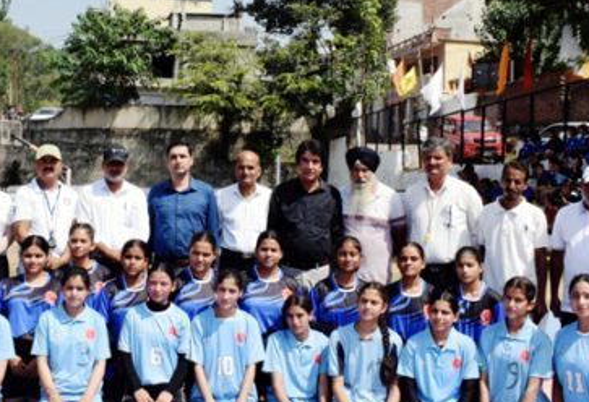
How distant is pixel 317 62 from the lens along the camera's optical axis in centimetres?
2247

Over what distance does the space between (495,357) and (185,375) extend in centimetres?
186

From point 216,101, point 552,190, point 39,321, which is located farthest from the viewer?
point 216,101

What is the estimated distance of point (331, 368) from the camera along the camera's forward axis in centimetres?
575

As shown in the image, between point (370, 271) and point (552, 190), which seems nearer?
point (370, 271)

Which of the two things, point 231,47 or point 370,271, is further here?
point 231,47

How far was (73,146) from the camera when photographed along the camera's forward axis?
2400 cm

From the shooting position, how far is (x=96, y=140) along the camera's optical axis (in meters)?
23.7

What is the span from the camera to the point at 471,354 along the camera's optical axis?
573 cm

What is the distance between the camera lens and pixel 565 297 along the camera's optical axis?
234 inches

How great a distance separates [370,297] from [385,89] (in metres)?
18.6

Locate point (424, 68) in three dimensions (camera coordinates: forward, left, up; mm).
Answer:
(35668, -4642, 4741)

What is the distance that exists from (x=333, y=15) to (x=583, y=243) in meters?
15.0

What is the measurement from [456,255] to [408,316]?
1.59 ft

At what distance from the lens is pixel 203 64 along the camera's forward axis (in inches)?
829

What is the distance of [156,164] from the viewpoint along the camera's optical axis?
22885mm

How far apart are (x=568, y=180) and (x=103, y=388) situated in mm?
9371

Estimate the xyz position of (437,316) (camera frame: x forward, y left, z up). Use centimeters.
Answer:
(566, -82, -67)

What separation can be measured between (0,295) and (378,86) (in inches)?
708

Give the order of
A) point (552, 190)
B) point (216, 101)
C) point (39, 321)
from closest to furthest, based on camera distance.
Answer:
1. point (39, 321)
2. point (552, 190)
3. point (216, 101)

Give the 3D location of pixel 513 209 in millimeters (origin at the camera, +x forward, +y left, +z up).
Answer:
(6331, -1396, -60)

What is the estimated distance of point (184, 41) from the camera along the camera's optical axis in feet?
67.2

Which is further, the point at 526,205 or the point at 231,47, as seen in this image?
the point at 231,47
